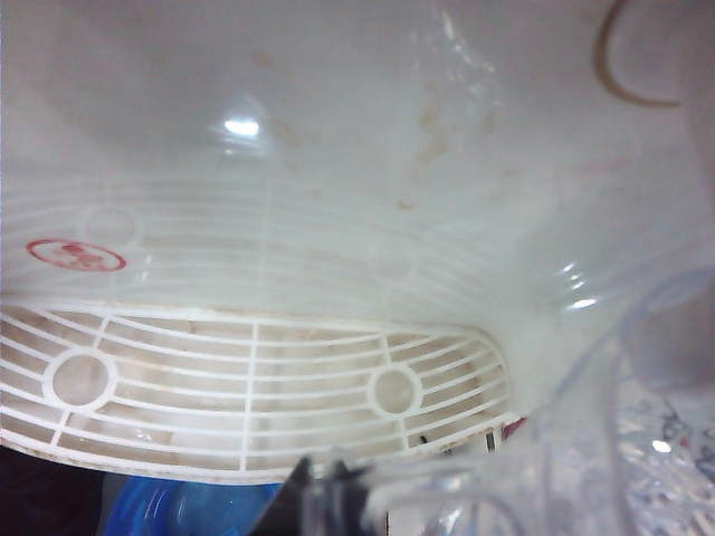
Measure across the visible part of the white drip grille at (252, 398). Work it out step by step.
True span: about 6.4 cm
Edge pixels: (248, 483), (256, 315)
Apparent span = sqrt((256 - 248)^2 + (483 - 315)^2) = 168 px
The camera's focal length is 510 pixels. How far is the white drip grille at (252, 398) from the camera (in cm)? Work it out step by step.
Distance from the camera = focal length * true span / apparent span = 510 * 6.4 / 168 = 19.4 cm
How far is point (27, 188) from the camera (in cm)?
11.3
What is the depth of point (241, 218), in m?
0.126
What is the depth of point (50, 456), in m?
0.179
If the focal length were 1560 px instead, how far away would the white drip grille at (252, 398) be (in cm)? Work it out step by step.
Distance from the camera = focal length * true span / apparent span = 1560 * 6.4 / 168 = 59.4 cm
